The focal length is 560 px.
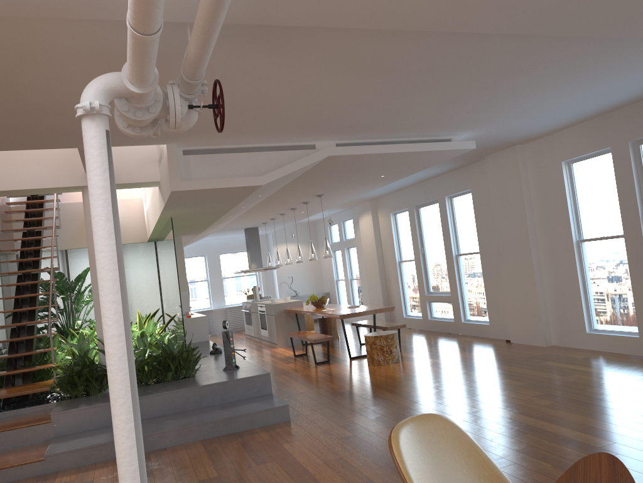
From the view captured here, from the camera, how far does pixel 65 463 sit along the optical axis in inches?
181

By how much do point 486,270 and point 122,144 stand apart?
5.75m

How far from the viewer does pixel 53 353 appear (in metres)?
6.10

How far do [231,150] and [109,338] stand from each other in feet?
11.8

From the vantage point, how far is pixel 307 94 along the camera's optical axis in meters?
4.22

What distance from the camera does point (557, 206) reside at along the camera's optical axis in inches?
278

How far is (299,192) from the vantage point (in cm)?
814

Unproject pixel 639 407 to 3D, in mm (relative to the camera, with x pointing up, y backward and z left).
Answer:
(-1299, -4354, -2487)

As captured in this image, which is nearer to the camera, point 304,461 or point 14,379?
point 304,461

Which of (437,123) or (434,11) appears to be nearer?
(434,11)

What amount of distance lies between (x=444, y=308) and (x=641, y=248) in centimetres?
430

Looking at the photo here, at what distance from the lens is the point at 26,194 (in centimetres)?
602

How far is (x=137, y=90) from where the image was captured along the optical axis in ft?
7.45

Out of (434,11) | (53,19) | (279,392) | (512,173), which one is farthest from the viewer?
(512,173)

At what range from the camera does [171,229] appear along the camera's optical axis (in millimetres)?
7160

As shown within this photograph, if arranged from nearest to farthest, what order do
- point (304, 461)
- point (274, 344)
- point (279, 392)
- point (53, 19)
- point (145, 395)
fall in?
point (53, 19) → point (304, 461) → point (145, 395) → point (279, 392) → point (274, 344)

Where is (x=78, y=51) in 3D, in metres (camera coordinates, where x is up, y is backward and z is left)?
(1.03, -3.01, 1.31)

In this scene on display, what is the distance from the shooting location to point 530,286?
750 cm

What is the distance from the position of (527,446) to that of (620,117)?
401cm

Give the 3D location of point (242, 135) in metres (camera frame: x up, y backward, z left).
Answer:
(0.99, -5.20, 0.74)

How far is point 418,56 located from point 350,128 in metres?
1.77

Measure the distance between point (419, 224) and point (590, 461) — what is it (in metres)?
8.37

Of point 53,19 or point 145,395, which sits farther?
point 145,395
